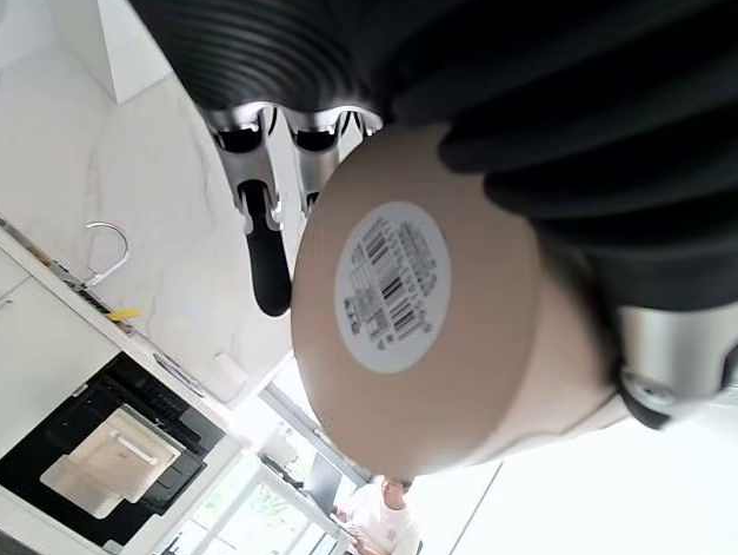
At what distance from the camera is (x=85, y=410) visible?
1.368m

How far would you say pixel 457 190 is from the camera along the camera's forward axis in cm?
7.1

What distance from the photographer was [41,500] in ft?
4.201

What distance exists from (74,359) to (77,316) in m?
0.163

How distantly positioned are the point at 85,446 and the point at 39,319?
486 millimetres

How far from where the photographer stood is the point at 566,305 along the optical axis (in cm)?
6.1

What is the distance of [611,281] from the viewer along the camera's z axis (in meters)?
0.061

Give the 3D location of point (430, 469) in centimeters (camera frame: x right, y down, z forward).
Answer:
(1.2, 4.0, 7.3)

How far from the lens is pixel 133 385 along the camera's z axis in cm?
145.2

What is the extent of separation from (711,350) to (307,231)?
0.315ft

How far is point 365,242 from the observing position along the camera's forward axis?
0.298 ft

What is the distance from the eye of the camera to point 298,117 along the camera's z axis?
0.110 meters

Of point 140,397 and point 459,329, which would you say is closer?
point 459,329

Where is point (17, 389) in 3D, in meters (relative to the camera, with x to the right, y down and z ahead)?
(-1.249, 0.398, 1.296)

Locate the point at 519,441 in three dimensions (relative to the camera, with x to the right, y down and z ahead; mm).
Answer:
(28, 31, 67)

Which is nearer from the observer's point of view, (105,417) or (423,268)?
(423,268)

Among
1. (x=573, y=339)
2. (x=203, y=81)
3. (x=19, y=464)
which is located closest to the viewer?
(x=573, y=339)

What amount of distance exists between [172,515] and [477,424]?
1896 millimetres

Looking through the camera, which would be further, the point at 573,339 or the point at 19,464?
the point at 19,464

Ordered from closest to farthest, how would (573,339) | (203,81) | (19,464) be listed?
(573,339), (203,81), (19,464)

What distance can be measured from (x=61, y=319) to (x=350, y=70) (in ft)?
5.681

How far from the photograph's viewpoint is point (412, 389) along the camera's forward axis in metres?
0.076
